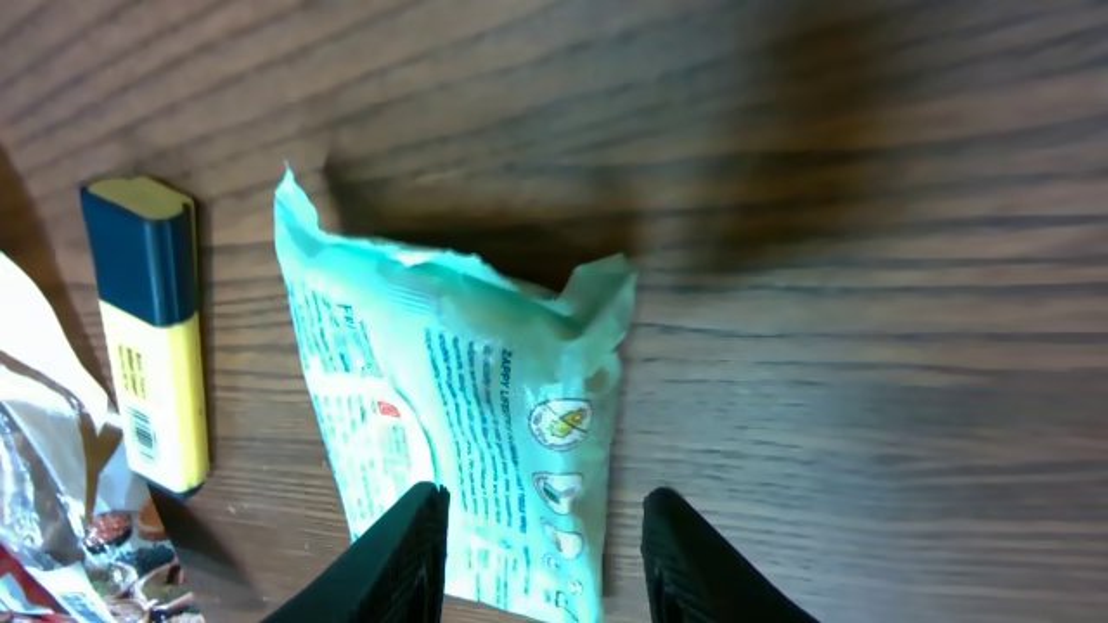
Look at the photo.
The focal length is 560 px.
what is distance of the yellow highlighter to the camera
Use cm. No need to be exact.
Depth: 13 cm.
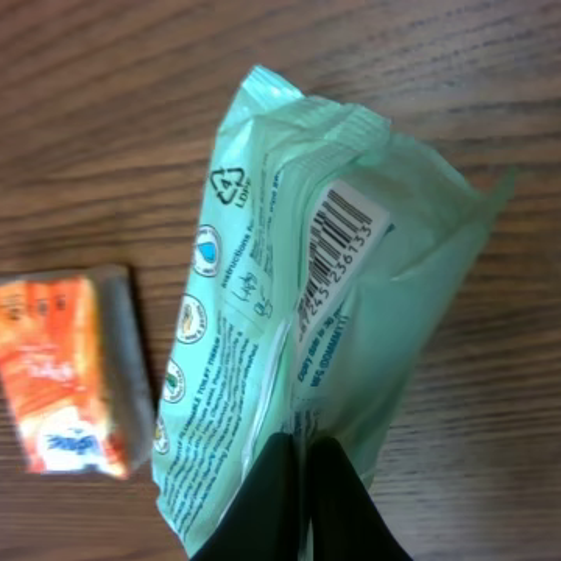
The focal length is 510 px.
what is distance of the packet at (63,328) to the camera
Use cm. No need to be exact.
Depth: 17 cm.
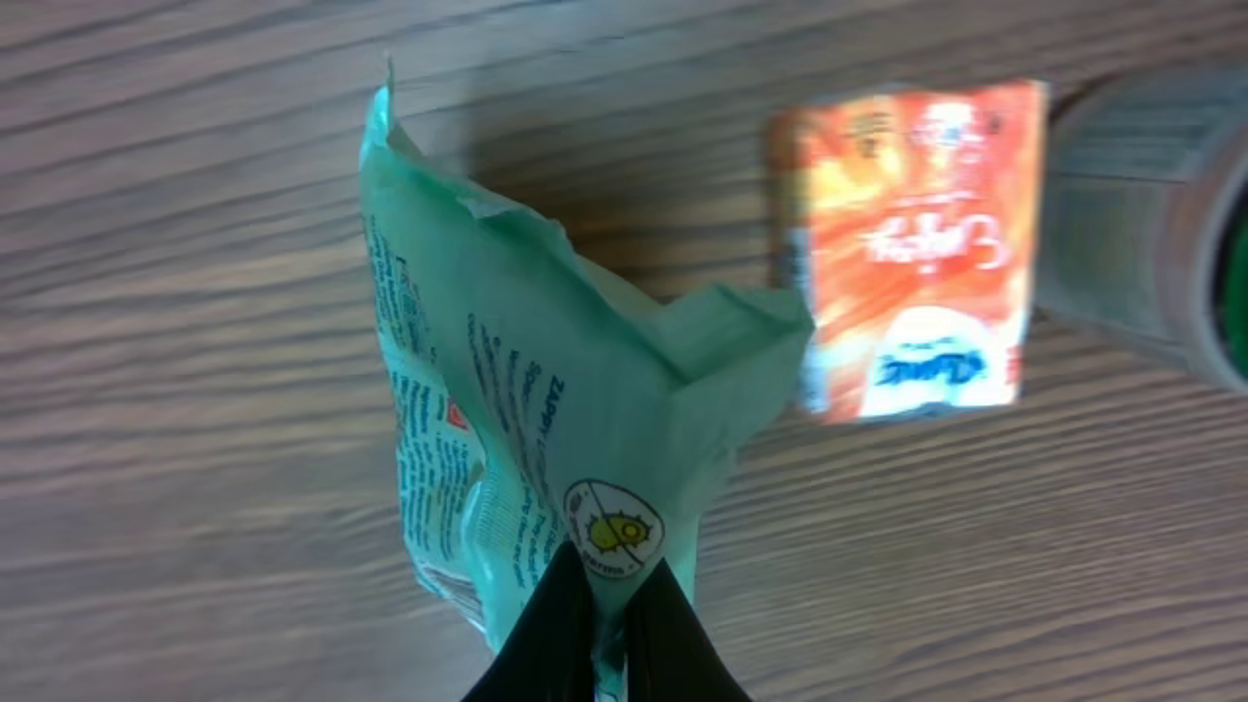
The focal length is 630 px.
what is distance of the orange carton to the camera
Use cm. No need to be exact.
Depth: 13 cm.
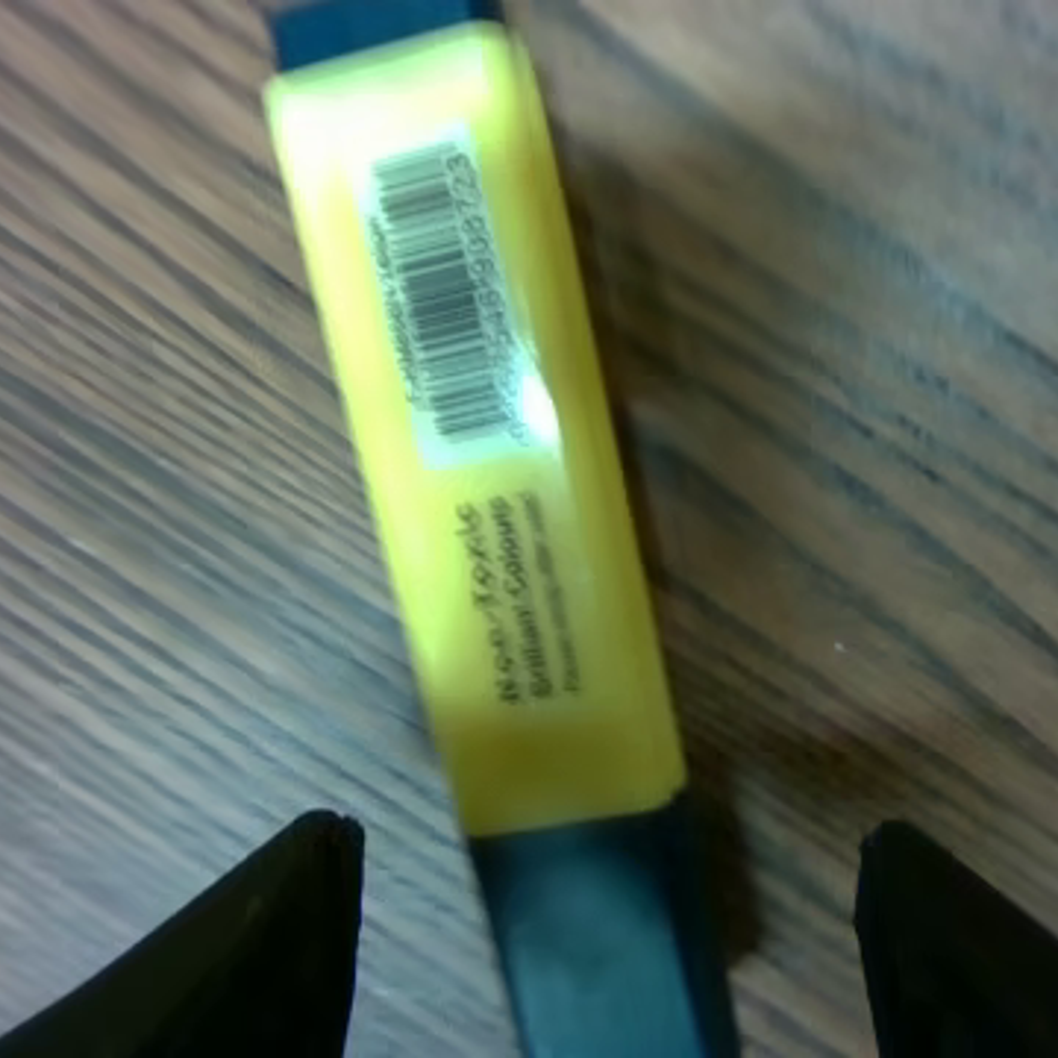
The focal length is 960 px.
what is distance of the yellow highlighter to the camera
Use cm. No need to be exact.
Depth: 8 cm.
